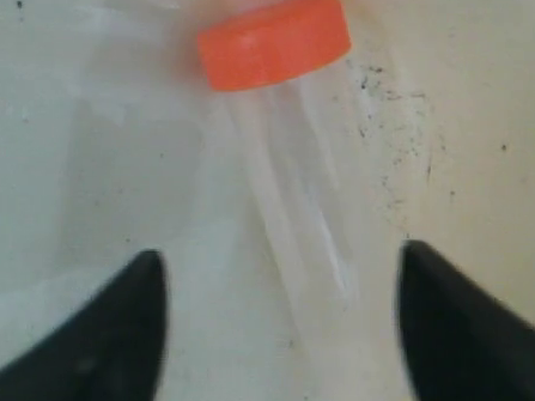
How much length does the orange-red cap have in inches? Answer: About 1.3 inches
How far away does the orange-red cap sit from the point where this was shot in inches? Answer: About 4.9 inches
